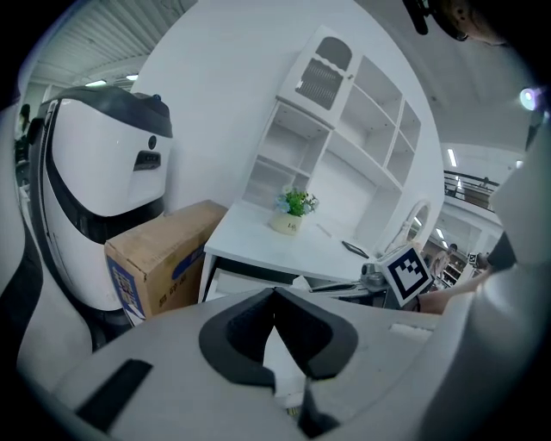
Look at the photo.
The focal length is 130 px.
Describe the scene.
A fisheye view shows a white desk with a hutch of shelves, with a potted plant on the desktop. A cardboard box and a large white and black machine stand to the left, and a gripper with a black-and-white marker is at the right. Behind is a bright, open indoor space with ceiling lights.
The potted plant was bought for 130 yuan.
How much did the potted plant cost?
The potted plant cost 130 yuan.
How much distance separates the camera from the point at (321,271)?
It's 32.3 cm away.
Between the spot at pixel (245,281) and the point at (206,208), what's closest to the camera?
Looks like the spot at pixel (245,281).
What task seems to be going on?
A gripper with a square black-and-white marker seems to be working at the edge of a white desk, perhaps at its open drawer.
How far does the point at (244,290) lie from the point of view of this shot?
36.7 cm.
